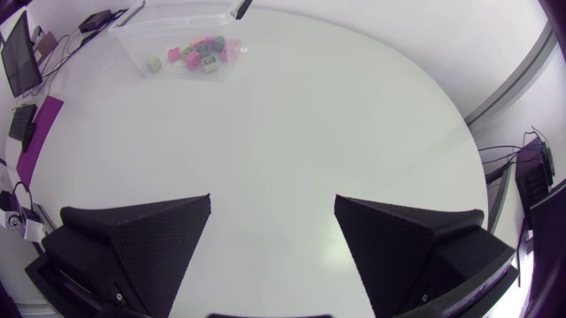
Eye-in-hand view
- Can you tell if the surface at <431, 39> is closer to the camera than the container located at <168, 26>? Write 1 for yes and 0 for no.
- 0
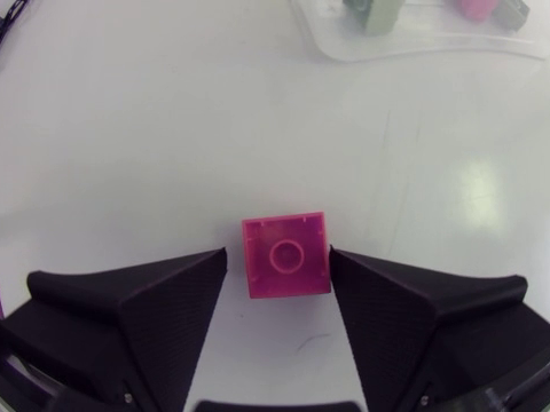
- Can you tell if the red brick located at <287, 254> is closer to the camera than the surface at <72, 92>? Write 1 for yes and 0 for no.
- 1
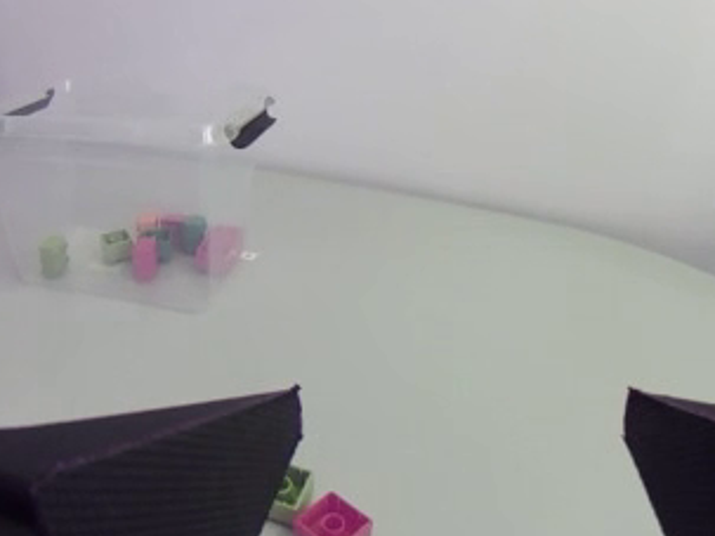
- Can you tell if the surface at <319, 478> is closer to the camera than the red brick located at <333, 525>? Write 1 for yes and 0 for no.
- 0
